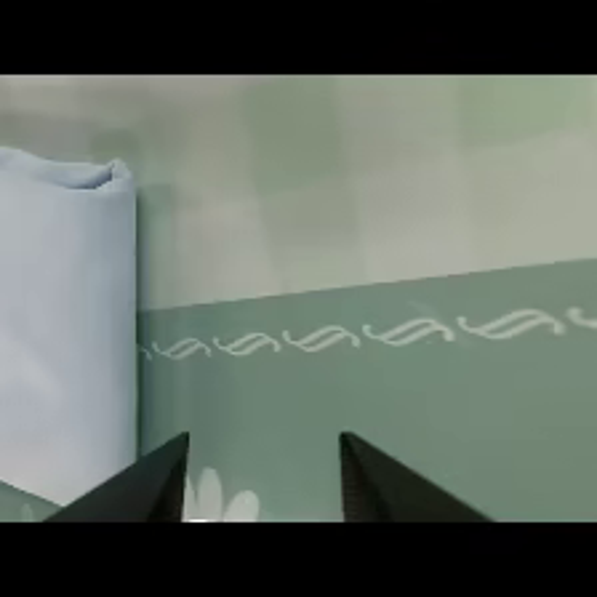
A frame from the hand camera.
Which has the lower depth value, pixel x=259, y=203 or pixel x=121, y=419?
(A) pixel x=121, y=419
(B) pixel x=259, y=203
=> B
Has pixel x=558, y=419 got more than 0.12m of space between it and the camera?
(A) Yes
(B) No
=> A
What distance is there between pixel x=121, y=419 and pixel x=558, y=419?
(A) 0.21m
(B) 0.13m
=> A
So how far away from us is pixel x=227, y=417 in this picture?
(A) 0.17m
(B) 0.30m
=> B
